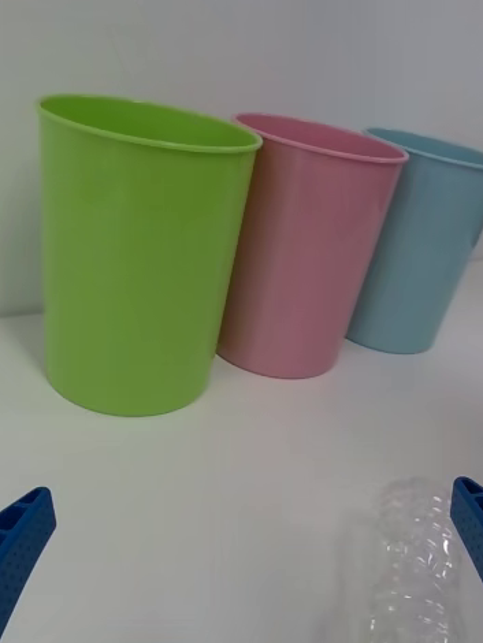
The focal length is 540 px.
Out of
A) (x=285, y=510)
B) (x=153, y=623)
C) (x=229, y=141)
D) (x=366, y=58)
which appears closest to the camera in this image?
(x=153, y=623)

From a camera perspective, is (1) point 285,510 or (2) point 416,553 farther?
(1) point 285,510

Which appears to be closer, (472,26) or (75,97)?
(75,97)

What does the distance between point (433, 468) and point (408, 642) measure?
18.9 centimetres

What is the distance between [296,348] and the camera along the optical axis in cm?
52.6

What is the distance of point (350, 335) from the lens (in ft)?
2.08

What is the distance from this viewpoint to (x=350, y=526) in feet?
1.24

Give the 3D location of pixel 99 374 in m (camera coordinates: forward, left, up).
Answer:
(0.430, 0.113, -0.042)

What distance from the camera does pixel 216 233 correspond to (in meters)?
0.40

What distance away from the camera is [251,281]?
504 millimetres

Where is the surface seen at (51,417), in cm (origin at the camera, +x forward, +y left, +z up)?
(43.3, 15.3, -7.8)

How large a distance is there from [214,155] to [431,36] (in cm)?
47.3

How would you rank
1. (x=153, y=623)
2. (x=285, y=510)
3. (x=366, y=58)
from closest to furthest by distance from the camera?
(x=153, y=623)
(x=285, y=510)
(x=366, y=58)

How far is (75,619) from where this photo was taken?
289mm

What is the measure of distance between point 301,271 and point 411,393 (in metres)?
0.19

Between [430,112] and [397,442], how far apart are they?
0.49 metres

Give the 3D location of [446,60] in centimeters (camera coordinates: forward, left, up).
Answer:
(70.5, -26.8, 34.0)

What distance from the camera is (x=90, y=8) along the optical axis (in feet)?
1.53

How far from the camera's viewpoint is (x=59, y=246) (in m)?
0.40

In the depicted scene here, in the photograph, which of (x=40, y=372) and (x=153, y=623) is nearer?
(x=153, y=623)

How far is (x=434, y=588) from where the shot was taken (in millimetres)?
304

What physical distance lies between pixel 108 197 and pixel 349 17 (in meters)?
0.40

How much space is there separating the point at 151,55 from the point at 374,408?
0.40 m
